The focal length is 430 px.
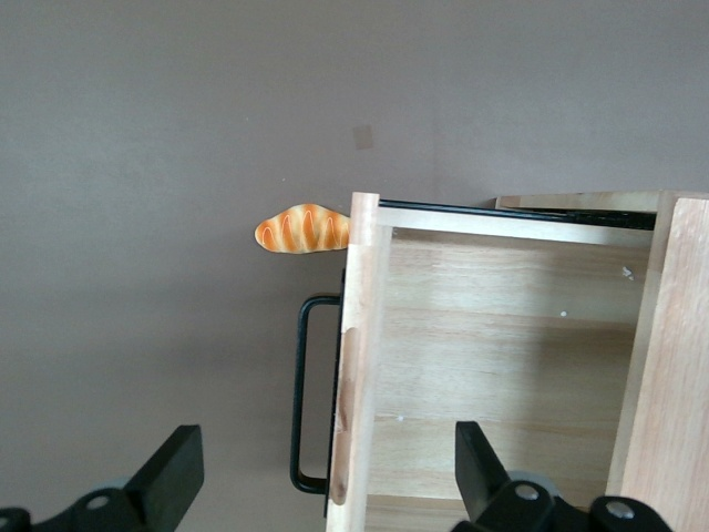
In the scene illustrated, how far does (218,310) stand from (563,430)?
44.0 cm

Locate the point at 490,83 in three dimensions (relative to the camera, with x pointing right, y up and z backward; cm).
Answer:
(17.1, 24.4, -55.3)

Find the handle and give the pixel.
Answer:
[301,399]

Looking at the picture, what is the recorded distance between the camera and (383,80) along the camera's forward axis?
1.801 ft

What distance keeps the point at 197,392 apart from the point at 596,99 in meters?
0.674

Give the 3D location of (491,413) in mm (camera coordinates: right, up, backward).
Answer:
(124, -132, -400)

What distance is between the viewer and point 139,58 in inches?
21.17

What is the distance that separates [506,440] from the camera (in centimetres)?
40.4

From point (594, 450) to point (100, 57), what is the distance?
0.716 metres

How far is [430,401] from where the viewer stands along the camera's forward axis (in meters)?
0.397

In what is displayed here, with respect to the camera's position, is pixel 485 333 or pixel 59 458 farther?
pixel 59 458

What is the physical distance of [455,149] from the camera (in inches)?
22.26

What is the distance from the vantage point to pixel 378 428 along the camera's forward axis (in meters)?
0.399

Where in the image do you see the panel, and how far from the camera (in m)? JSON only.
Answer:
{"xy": [681, 355], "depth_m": 0.270}

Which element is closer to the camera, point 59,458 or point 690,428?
point 690,428

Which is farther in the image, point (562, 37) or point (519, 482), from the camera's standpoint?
point (562, 37)

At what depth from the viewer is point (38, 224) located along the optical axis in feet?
1.864

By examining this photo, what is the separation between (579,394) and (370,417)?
211 mm

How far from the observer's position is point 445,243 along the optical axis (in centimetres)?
37.0
